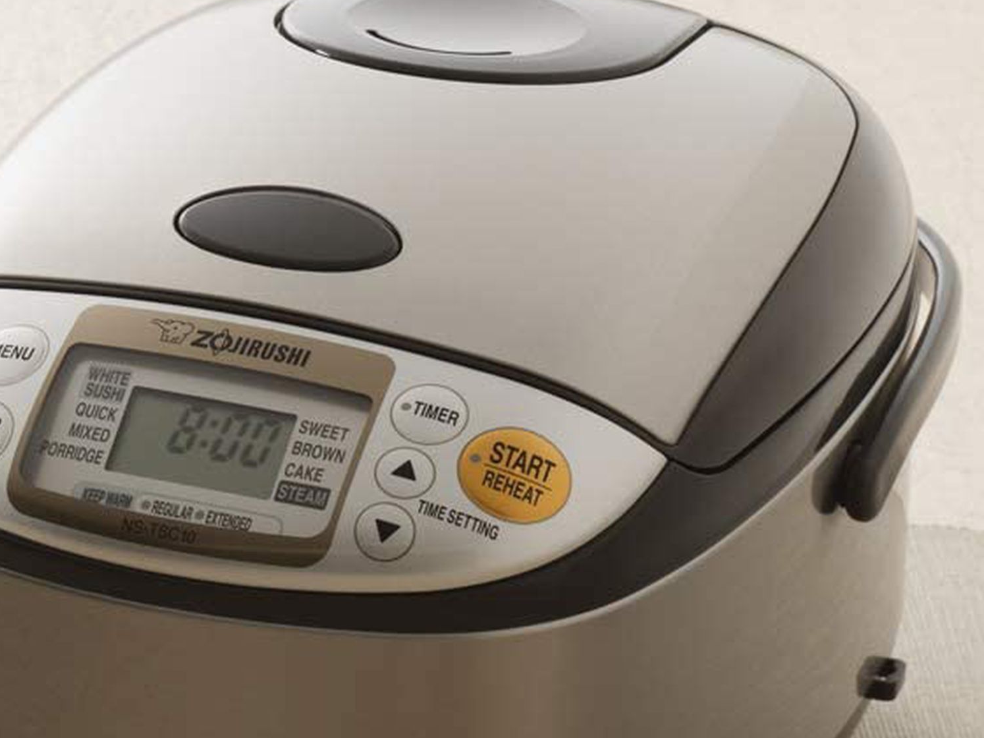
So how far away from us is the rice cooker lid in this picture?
98.3 cm.

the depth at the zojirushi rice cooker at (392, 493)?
93.5 cm.

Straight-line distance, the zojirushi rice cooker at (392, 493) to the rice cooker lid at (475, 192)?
10.2 cm.

